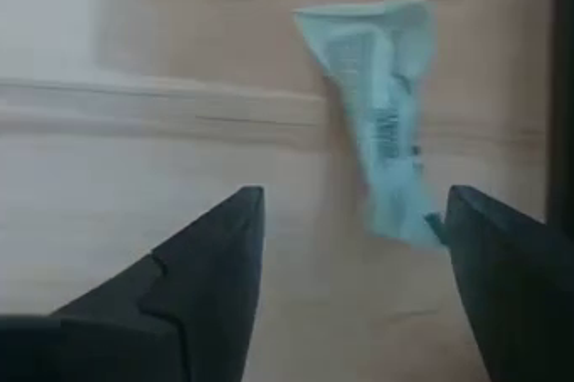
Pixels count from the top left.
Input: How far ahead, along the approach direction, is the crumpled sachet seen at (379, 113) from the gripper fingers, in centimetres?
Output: Around 0.9 cm to go.
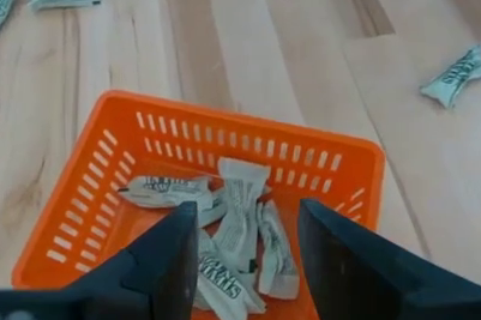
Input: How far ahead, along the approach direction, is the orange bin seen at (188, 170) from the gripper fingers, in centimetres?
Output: Around 13.4 cm to go.
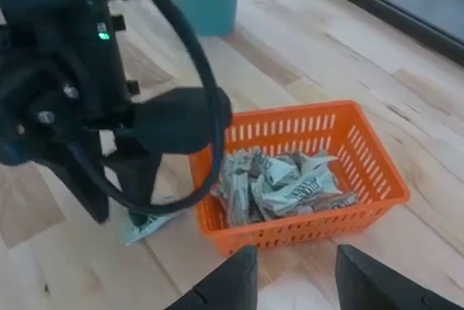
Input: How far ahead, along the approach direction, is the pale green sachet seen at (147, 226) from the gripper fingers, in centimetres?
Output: Around 16.5 cm to go.
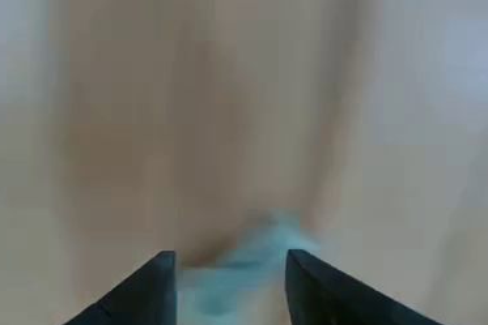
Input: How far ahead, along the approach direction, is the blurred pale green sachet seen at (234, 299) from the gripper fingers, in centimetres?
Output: Around 5.6 cm to go.
